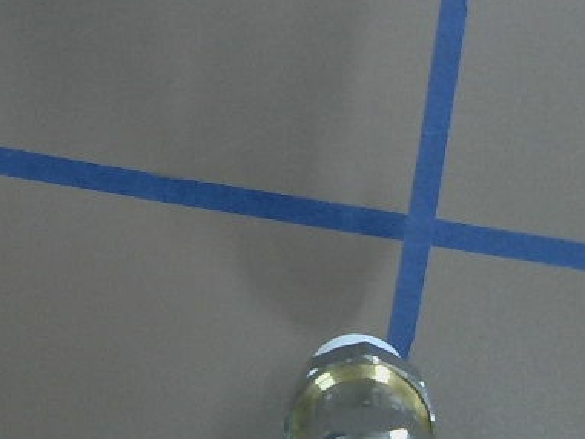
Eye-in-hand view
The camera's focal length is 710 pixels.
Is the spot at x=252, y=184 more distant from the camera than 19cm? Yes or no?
Yes.
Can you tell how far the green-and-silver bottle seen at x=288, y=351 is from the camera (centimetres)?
Not in the image.
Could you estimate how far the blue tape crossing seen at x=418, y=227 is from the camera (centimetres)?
25.9cm.
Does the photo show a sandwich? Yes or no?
No.
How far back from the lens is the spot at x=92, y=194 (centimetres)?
26.5cm.
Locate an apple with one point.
Not found.
